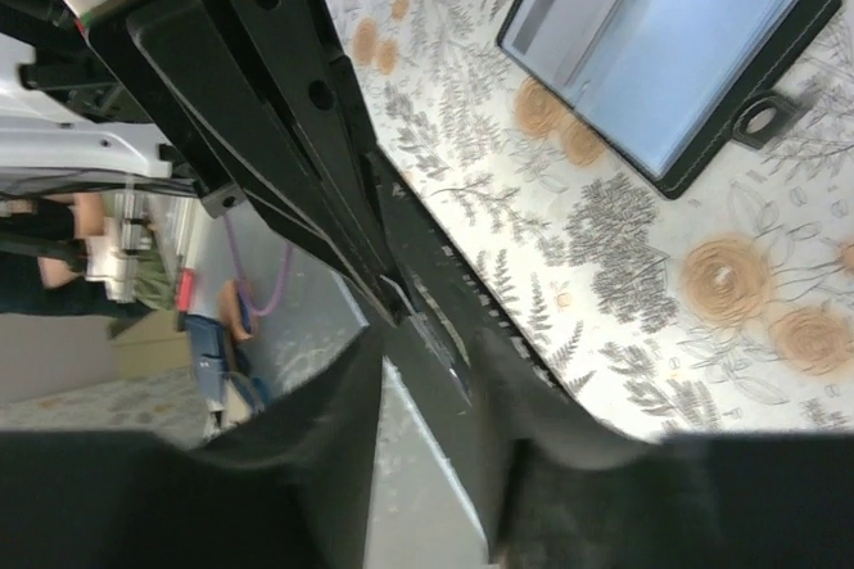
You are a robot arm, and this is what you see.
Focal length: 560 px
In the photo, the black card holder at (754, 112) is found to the right of the gripper.
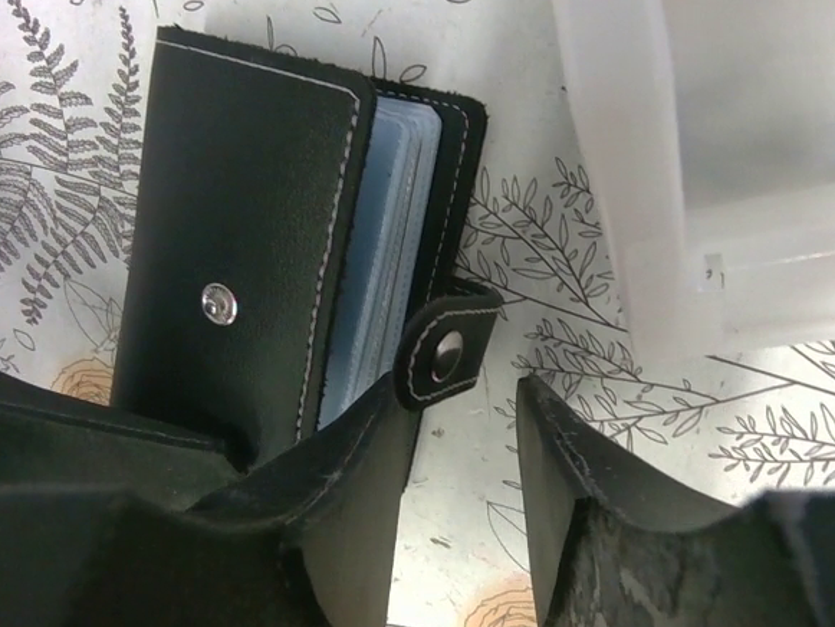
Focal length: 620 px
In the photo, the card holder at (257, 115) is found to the left of the gripper.
